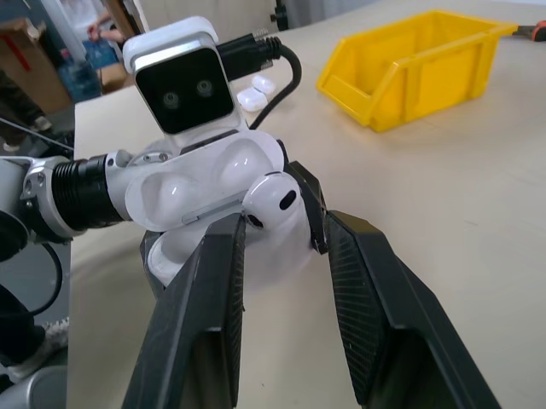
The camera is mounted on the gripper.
Find the distance between point (299, 210) and the camera. [inches]
Answer: 4.5 inches
For point (26, 217) and point (190, 238), which is farther from the camera?
Answer: Point (26, 217)
From this vantage point, how far off is point (193, 83)? [inches]
Answer: 6.1 inches
